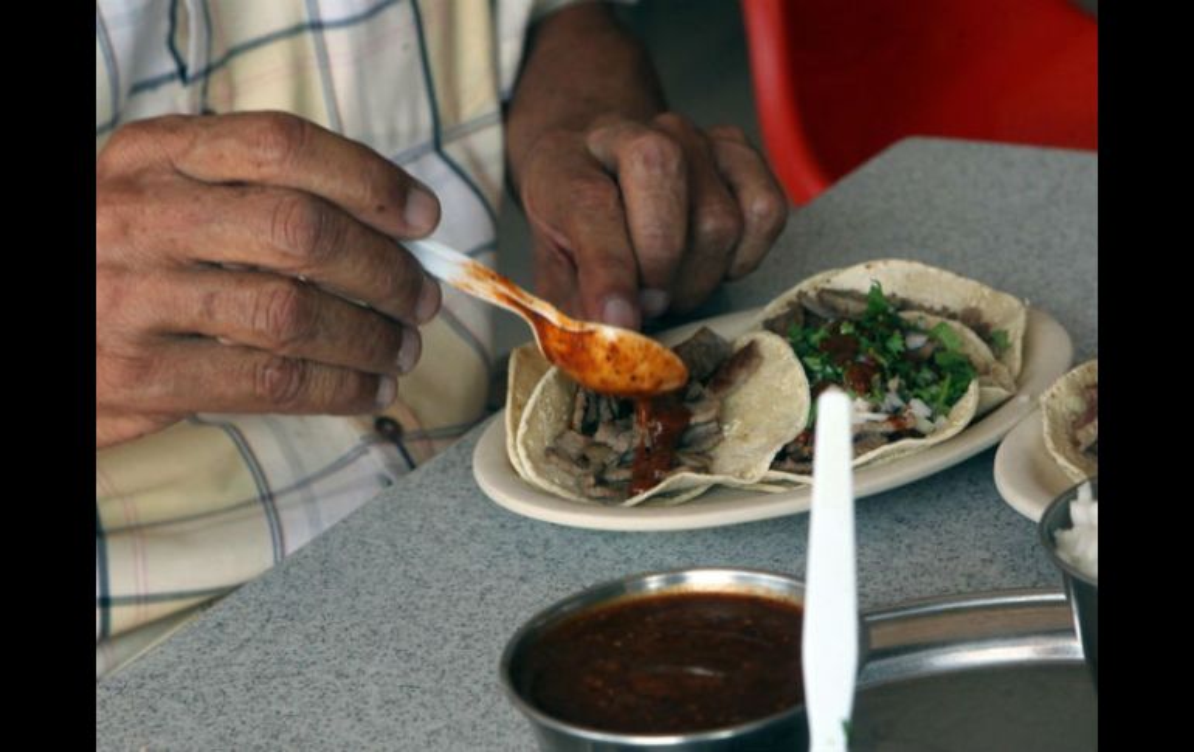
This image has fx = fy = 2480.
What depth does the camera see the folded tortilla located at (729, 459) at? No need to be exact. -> 93 cm
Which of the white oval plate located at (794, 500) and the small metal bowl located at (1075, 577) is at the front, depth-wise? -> the small metal bowl
